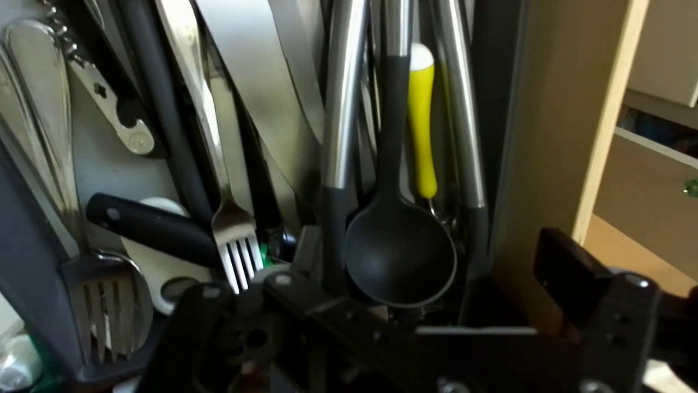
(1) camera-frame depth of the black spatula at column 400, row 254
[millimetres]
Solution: 307 millimetres
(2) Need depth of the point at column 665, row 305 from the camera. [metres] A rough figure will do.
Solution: 0.11 metres
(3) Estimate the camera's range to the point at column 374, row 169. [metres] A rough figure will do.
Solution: 0.30 metres
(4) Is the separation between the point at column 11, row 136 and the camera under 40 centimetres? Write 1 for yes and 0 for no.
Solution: 1
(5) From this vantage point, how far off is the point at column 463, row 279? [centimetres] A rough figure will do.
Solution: 32 centimetres
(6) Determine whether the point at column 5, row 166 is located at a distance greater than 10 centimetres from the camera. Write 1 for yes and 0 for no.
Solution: 1
